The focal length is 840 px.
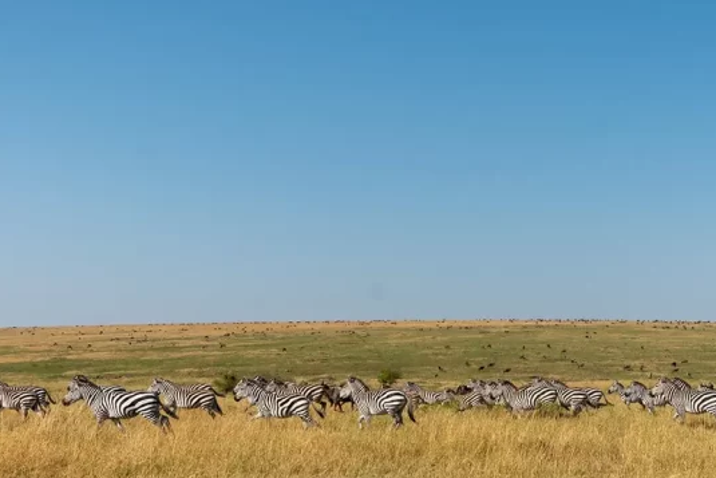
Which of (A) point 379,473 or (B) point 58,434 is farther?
(B) point 58,434

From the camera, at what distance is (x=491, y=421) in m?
21.8

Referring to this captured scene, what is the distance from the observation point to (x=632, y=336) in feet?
245

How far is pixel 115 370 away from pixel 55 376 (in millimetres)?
4474

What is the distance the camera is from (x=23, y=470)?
50.0ft

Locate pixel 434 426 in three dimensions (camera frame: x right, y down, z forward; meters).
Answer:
(1.90, 4.67, 20.70)

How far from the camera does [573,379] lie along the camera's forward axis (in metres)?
46.1

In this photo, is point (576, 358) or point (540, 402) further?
point (576, 358)

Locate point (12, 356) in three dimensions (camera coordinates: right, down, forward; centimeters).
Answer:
(-2760, 955, 6956)

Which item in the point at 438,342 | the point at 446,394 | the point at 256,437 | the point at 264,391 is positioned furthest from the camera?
the point at 438,342

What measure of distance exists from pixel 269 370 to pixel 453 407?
2626 centimetres

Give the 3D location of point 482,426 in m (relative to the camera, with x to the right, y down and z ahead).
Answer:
(3.02, 4.56, 20.17)

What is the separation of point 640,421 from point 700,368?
30.5m

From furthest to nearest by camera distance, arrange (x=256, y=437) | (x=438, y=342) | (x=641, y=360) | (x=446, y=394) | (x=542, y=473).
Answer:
(x=438, y=342)
(x=641, y=360)
(x=446, y=394)
(x=256, y=437)
(x=542, y=473)

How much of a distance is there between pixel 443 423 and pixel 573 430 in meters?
3.44

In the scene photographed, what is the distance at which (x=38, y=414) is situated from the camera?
24.8 meters

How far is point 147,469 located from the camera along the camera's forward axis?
50.8ft

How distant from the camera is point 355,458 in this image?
1636 cm

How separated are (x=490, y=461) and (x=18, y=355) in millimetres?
63004

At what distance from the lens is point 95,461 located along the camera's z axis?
51.9 feet

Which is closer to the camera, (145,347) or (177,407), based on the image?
(177,407)

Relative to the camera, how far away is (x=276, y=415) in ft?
76.4

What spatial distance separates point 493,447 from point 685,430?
648 centimetres
